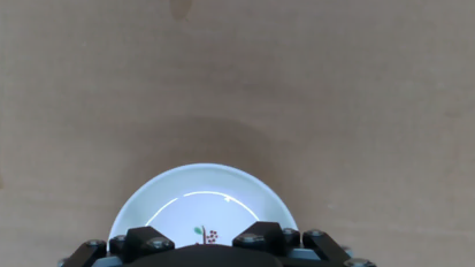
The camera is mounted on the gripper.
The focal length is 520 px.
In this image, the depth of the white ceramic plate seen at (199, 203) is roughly 281 mm.
